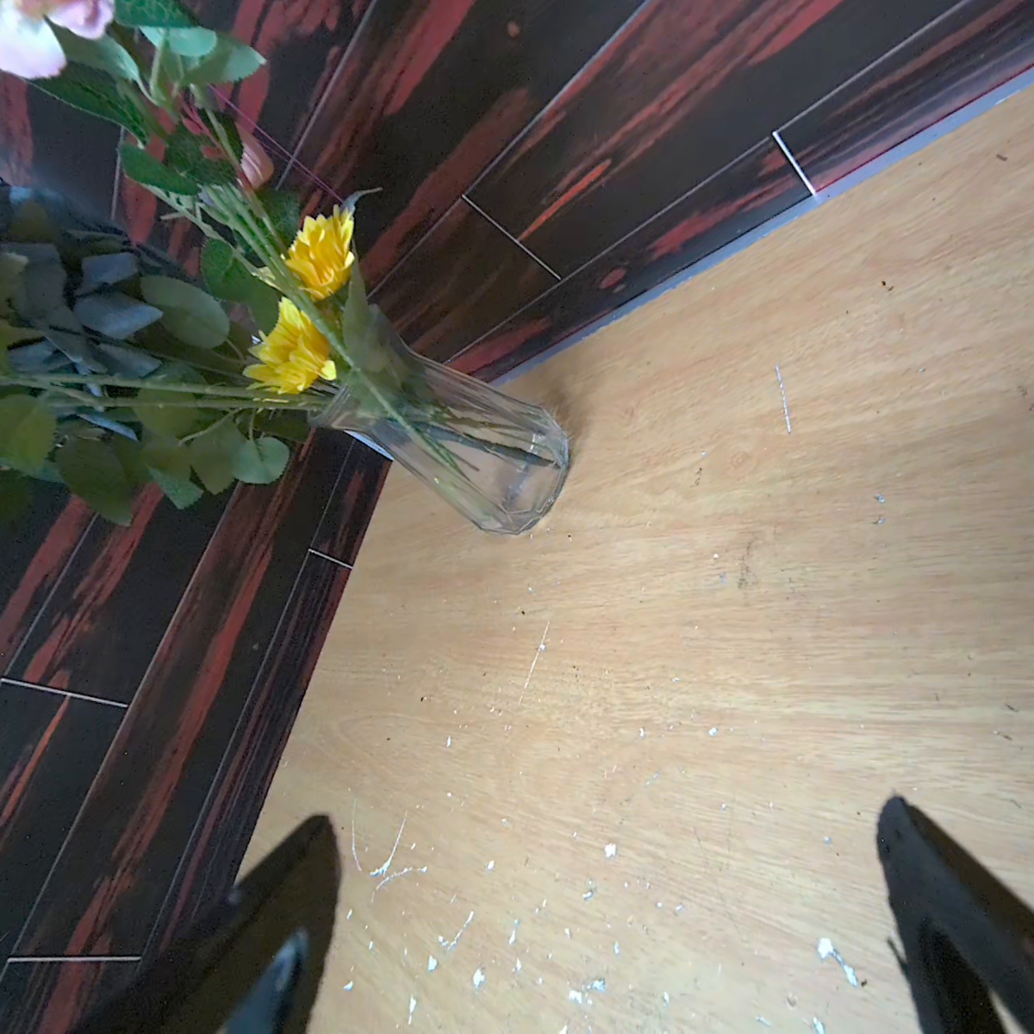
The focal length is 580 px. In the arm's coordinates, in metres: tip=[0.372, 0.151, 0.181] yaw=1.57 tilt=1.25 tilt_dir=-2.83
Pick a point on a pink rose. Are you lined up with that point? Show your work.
Pink rose: at (32, 55)
Where the gripper would land if lowered vertically: (955, 923)
Error right in the picture ≈ -0.137 m
Error up in the picture ≈ 0.246 m
Picture right, in the arm's axes = (cos(yaw), sin(yaw)) = (cos(1.57), sin(1.57)) = (0.001, 1.000)
Picture up, in the arm's axes = (-sin(yaw), cos(yaw)) = (-1.000, 0.001)
Move = error right × picture right + error up × picture up = -0.137 × (0.001, 1.000) + 0.246 × (-1.000, 0.001) = (-0.246, -0.137) m
New position = tip + move = (0.372, 0.151) + (-0.246, -0.137) = (0.126, 0.014) m
Length of the move = √((-0.246)² + (-0.137)²) = 0.282 m
Lined up (within 0.02 m)? 0.282 ≥ 0.02, so no
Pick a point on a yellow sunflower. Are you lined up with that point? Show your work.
Yellow sunflower: at (290, 353)
Where the gripper would land if lowered vertically: (955, 923)
Error right in the picture ≈ -0.231 m
Error up in the picture ≈ 0.282 m
Picture right, in the arm's axes = (cos(yaw), sin(yaw)) = (cos(1.57), sin(1.57)) = (0.001, 1.000)
Picture up, in the arm's axes = (-sin(yaw), cos(yaw)) = (-1.000, 0.001)
Move = error right × picture right + error up × picture up = -0.231 × (0.001, 1.000) + 0.282 × (-1.000, 0.001) = (-0.282, -0.231) m
New position = tip + move = (0.372, 0.151) + (-0.282, -0.231) = (0.090, -0.080) m
Length of the move = √((-0.282)² + (-0.231)²) = 0.365 m
Lined up (within 0.02 m)? 0.365 ≥ 0.02, so no
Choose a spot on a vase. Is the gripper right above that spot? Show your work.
Vase: at (486, 446)
Where the gripper would land if lowered vertically: (955, 923)
Error right in the picture ≈ -0.208 m
Error up in the picture ≈ 0.289 m
Picture right, in the arm's axes = (cos(yaw), sin(yaw)) = (cos(1.57), sin(1.57)) = (0.001, 1.000)
Picture up, in the arm's axes = (-sin(yaw), cos(yaw)) = (-1.000, 0.001)
Move = error right × picture right + error up × picture up = -0.208 × (0.001, 1.000) + 0.289 × (-1.000, 0.001) = (-0.289, -0.208) m
New position = tip + move = (0.372, 0.151) + (-0.289, -0.208) = (0.083, -0.057) m
Length of the move = √((-0.289)² + (-0.208)²) = 0.356 m
Lined up (within 0.02 m)? 0.356 ≥ 0.02, so no
